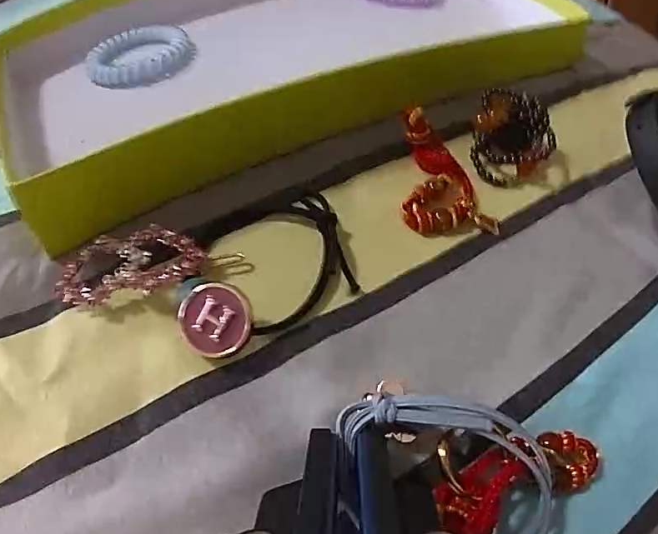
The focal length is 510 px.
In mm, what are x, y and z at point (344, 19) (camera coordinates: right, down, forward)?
(7, -138, 262)

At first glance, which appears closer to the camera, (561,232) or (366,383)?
(366,383)

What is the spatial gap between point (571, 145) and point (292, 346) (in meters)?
0.155

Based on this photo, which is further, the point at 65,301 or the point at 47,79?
the point at 47,79

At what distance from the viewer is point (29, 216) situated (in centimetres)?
14.3

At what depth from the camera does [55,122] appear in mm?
207

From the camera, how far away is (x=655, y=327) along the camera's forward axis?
5.88 inches

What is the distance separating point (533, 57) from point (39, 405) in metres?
0.254

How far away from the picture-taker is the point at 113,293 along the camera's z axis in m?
0.153

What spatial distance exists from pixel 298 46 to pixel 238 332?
0.166 metres

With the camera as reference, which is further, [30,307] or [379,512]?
[30,307]

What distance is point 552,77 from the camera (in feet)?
0.792

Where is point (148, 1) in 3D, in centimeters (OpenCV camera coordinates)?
(-10.2, -15.1, 24.9)

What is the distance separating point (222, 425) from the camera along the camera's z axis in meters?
0.129

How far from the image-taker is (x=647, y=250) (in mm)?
171

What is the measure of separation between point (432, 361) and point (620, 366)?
0.205 feet

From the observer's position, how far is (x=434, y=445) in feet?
0.397
